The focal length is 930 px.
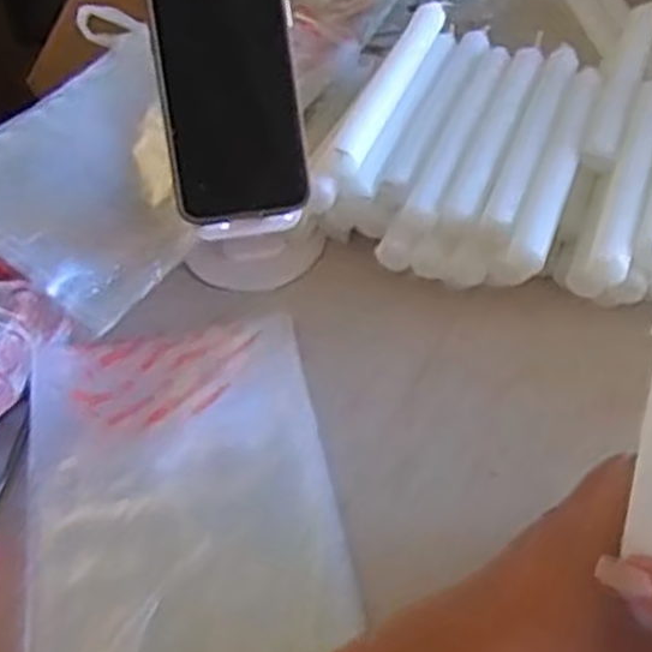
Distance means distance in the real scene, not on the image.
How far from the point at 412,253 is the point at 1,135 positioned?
0.924 ft

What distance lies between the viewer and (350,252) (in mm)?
629

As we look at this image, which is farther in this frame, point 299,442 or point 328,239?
point 328,239

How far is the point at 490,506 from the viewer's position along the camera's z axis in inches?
18.97

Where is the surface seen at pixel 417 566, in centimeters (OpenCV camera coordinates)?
(4.5, 11.8, 46.0)

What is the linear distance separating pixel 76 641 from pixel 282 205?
27.0cm

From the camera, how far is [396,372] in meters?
0.547

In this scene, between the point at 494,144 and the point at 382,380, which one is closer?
the point at 382,380

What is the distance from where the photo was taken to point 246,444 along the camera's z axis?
0.504 meters

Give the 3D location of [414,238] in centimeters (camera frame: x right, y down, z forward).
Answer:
(5.4, -5.4, 56.9)

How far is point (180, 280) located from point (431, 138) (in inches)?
7.40

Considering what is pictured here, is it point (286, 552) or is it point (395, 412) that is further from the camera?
point (395, 412)

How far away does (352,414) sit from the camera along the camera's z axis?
52.0 cm

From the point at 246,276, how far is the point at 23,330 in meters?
0.148

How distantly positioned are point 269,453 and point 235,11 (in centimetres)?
26.4

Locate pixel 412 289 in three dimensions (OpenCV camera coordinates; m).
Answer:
(0.056, -0.024, 0.602)

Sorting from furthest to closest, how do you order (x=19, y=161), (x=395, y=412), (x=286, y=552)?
(x=19, y=161) → (x=395, y=412) → (x=286, y=552)

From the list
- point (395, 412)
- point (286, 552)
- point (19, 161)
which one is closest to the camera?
point (286, 552)

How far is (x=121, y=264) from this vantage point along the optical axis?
0.568m

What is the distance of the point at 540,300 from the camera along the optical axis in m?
0.582

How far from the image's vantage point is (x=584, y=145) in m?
0.600

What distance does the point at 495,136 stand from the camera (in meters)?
0.613

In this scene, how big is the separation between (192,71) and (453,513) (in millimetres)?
299
